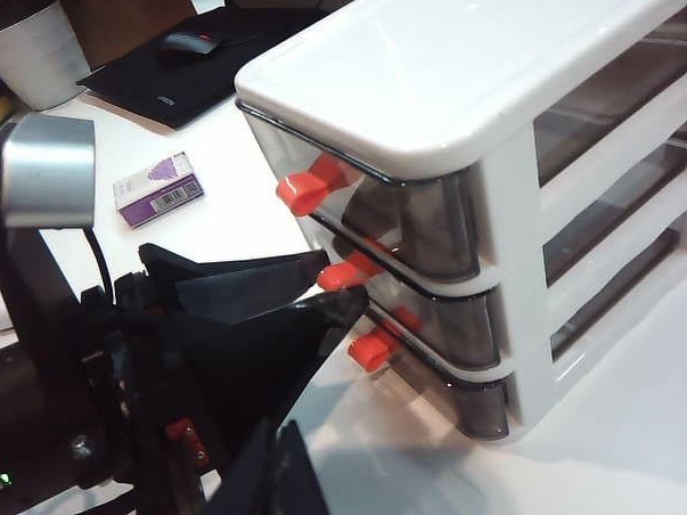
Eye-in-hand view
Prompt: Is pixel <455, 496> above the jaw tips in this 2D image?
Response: no

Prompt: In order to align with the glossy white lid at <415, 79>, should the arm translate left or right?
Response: right

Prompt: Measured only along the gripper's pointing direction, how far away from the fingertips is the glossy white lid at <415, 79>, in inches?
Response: 4.5

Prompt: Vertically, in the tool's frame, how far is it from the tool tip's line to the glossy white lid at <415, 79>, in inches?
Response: up: 1.4

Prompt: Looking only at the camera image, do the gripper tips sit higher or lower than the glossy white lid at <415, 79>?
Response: lower

